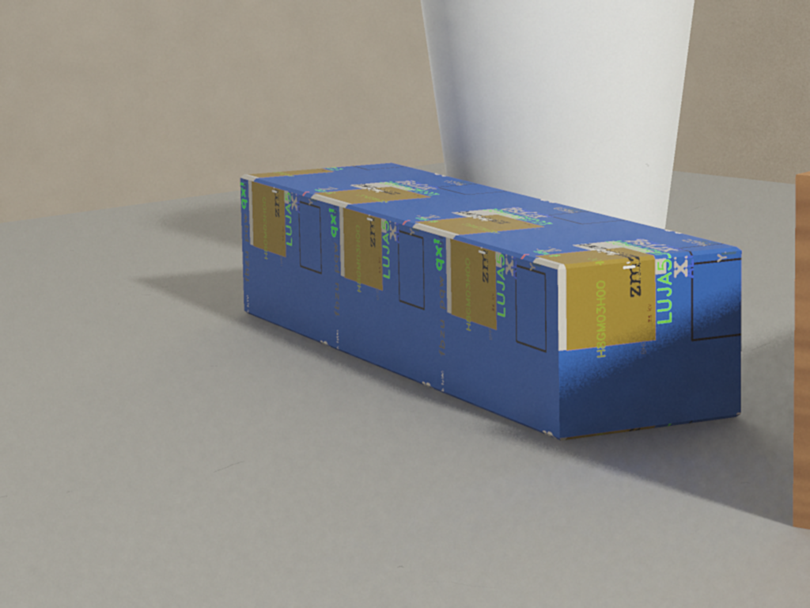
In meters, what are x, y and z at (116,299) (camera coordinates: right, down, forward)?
(-0.081, -0.001, 0.738)

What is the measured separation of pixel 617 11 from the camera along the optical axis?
0.682m

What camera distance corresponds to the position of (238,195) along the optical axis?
94.1cm

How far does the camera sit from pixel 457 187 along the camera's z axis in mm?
674

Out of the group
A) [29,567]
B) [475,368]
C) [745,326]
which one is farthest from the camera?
[745,326]

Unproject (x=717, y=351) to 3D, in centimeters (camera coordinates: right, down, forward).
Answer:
(6.8, 1.0, 57.3)

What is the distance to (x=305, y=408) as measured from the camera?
596mm

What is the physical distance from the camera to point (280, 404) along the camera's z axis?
60.0cm

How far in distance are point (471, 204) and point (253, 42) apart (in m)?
2.682

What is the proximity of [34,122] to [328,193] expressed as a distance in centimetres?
263.1

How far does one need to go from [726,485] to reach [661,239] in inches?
3.22

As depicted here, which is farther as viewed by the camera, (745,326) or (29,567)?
(745,326)

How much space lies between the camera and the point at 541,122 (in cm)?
68.9

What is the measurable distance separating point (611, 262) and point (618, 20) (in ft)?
0.463

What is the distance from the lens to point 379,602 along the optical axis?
1.463 feet

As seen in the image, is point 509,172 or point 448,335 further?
point 509,172

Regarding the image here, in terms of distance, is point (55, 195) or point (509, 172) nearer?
point (509, 172)

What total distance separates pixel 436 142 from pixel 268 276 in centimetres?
269.0

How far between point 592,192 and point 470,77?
0.044 m

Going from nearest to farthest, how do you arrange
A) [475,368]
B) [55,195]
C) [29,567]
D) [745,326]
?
[29,567], [475,368], [745,326], [55,195]

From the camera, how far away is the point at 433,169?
100.4 centimetres

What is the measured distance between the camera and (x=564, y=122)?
2.257 ft

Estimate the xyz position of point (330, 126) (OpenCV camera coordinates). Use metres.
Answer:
(-0.095, -0.226, 3.340)
